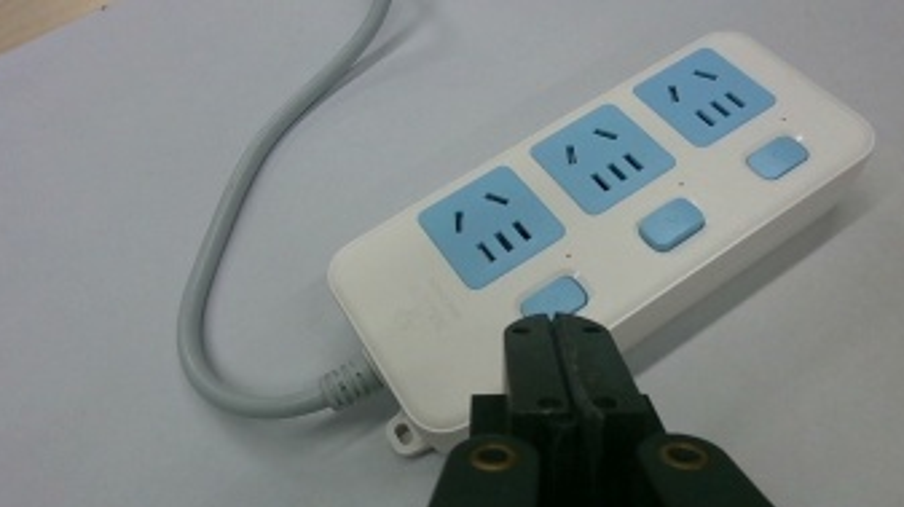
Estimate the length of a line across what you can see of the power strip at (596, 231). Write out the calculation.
Physical size ≈ 16.7 cm
Edge pixels: (372, 362), (829, 96)
Size in the image = √((829 − 372)² + (362 − 96)²) = 529 px
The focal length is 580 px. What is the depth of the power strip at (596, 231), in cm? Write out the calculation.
Depth = focal length × physical size / size in the image = 580 × 16.7 / 529 = 18.3 cm
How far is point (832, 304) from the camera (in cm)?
18.8
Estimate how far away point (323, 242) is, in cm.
21.7
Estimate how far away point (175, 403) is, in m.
0.193
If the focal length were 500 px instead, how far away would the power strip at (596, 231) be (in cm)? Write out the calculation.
Depth = focal length × physical size / size in the image = 500 × 16.7 / 529 = 15.8 cm
